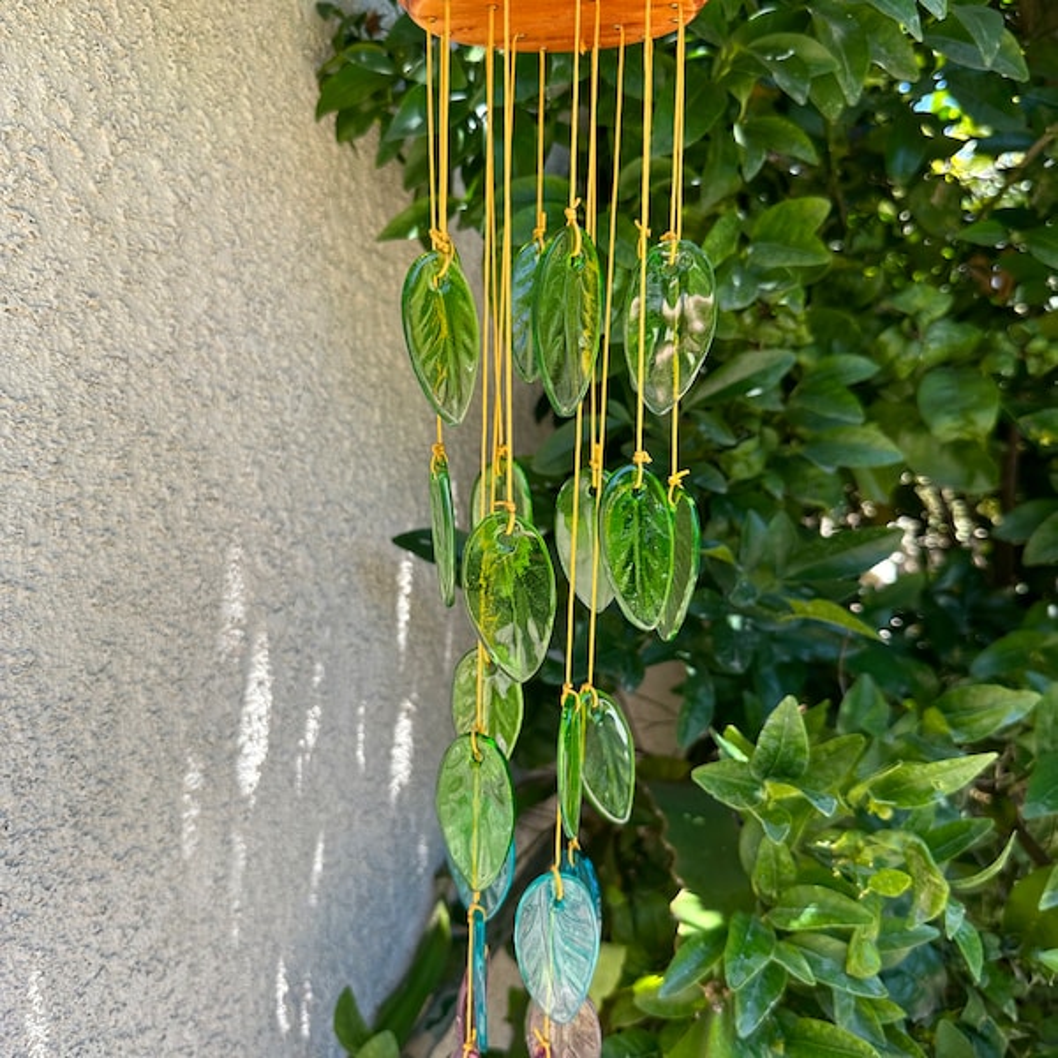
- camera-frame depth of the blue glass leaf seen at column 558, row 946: 69.5 cm.
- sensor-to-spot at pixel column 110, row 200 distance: 88.7 cm.
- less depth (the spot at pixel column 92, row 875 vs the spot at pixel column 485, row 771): The spot at pixel column 485, row 771.
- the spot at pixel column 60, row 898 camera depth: 88.0 cm.
